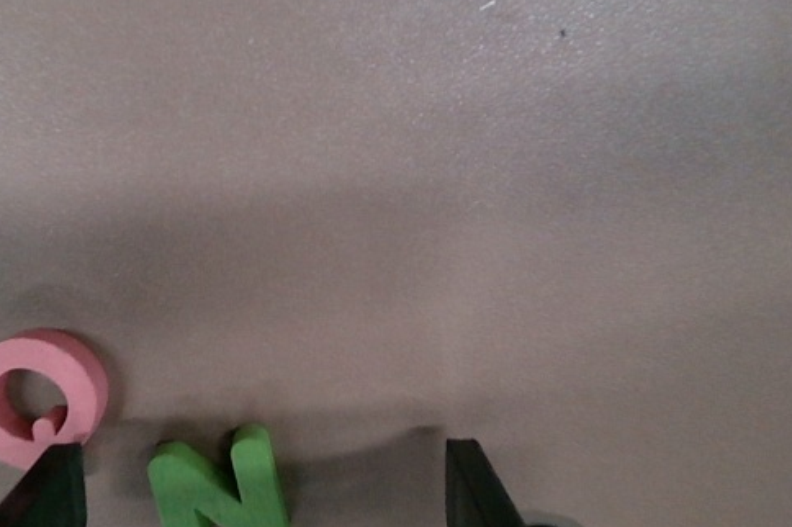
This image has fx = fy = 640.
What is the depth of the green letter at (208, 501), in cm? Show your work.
True size ≈ 3.0 cm
Opposite edges: (159, 512), (279, 487)
Size in pixels = √((279 − 159)² + (512 − 487)²) = 123 px
Depth = focal length × true size / size in pixels = 640 × 3.0 / 123 = 15.6 cm
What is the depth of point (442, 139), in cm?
14.6
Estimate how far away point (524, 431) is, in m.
0.155
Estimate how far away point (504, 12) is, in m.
0.142
